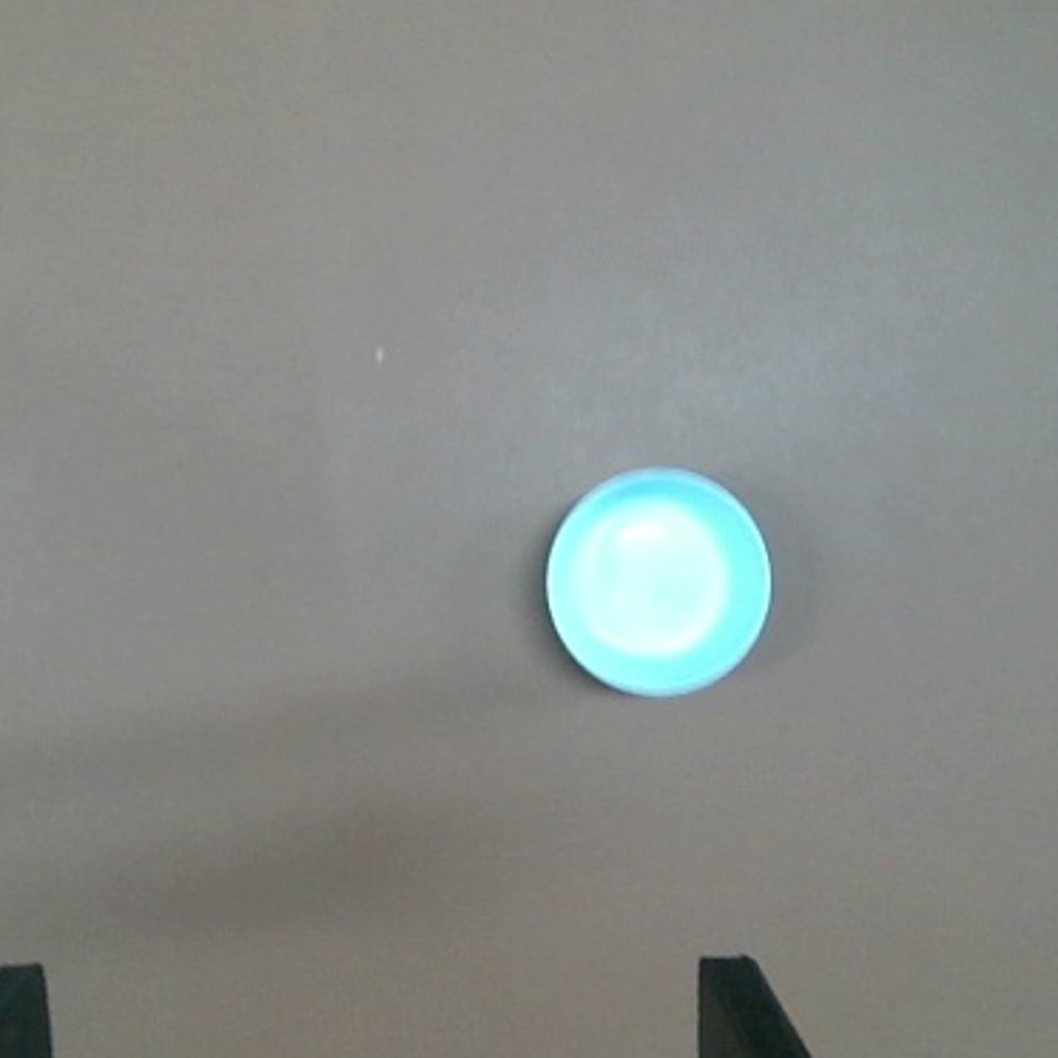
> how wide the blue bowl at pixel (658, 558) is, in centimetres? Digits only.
12.3
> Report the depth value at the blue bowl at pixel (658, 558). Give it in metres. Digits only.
0.634
